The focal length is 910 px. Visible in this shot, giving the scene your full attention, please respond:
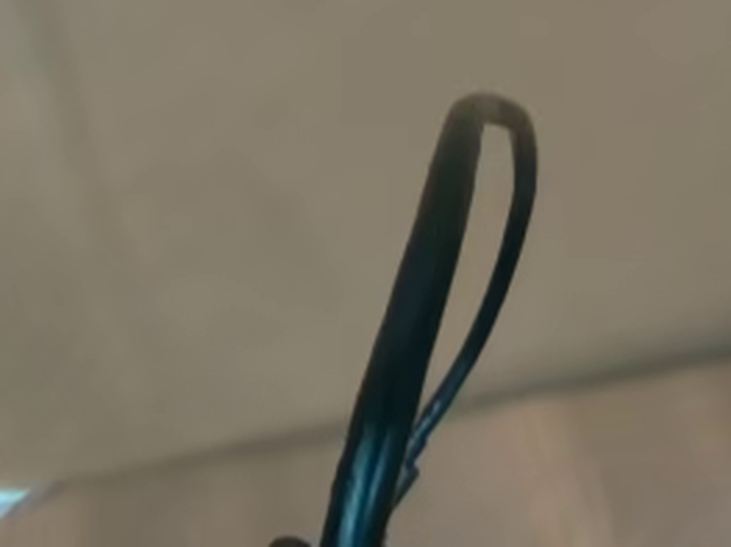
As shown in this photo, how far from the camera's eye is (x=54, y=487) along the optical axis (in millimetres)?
506

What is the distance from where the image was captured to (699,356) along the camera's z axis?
56.1cm

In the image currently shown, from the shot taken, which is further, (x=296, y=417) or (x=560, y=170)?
(x=296, y=417)

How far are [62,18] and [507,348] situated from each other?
31.4 cm

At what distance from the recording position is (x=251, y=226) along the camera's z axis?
361 millimetres

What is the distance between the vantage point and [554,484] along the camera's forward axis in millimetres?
516

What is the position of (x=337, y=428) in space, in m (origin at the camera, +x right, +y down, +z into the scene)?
(-0.017, 0.090, 0.527)

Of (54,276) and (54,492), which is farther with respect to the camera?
(54,492)

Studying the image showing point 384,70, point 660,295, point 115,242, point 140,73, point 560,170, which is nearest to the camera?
point 140,73

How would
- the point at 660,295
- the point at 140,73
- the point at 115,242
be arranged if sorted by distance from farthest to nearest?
the point at 660,295 > the point at 115,242 > the point at 140,73

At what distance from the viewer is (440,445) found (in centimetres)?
52.6

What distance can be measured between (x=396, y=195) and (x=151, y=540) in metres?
0.255

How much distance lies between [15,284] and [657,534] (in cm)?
36.2

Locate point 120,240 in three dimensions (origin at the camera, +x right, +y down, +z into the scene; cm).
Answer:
(-9.5, -1.3, 34.8)

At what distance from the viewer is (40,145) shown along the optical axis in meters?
0.298

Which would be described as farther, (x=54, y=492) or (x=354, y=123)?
(x=54, y=492)

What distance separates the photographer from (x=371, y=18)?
288mm

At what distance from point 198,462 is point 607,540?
9.16 inches

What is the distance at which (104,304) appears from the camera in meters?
0.381

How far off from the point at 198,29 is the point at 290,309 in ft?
0.554

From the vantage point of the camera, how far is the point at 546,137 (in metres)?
0.357

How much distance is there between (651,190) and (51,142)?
254 mm

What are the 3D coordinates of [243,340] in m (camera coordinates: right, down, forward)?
(-0.058, 0.032, 0.430)
